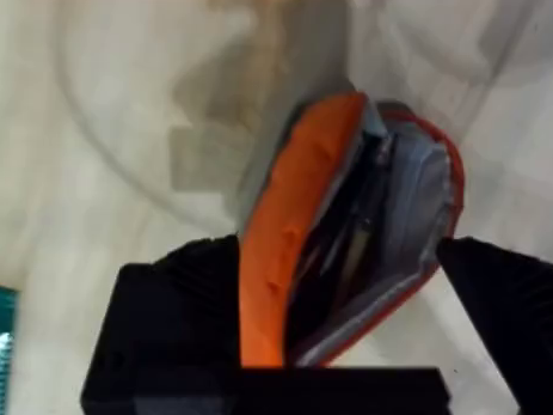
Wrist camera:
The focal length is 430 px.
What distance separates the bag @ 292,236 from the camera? 24.3 centimetres.
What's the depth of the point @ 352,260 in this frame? 31.1 centimetres.
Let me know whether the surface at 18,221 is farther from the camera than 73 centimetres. No.
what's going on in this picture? a wrist or hand-held camera looks down past a black gripper at an open orange pouch with a grey lining and some thin items inside, on a pale surface.
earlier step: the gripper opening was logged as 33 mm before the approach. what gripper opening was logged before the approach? it was logged as 33 mm.
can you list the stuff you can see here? there's an open orange pouch with thin items inside, black gripper fingers, a pale surface and a bit of something teal at the left edge.
